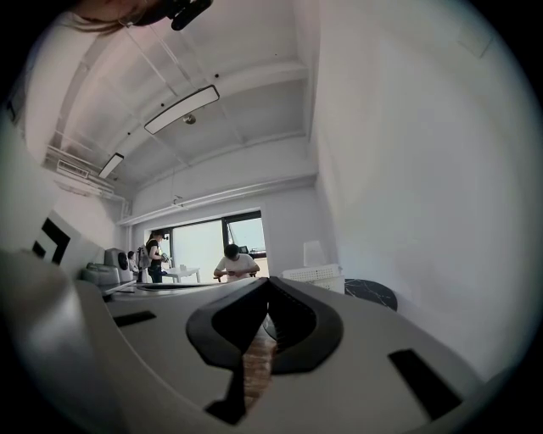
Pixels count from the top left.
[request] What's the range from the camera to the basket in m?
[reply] 0.78 meters
